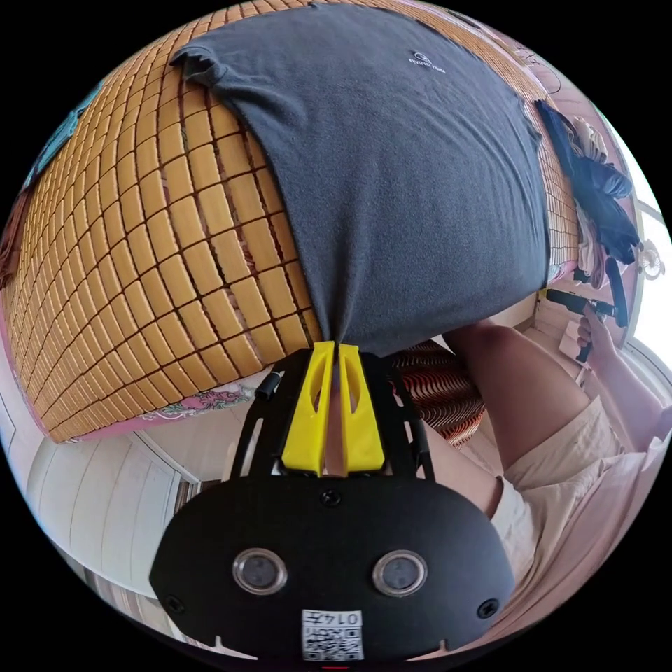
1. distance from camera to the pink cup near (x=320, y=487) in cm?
I can't find the pink cup in this picture.
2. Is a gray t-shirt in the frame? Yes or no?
Yes
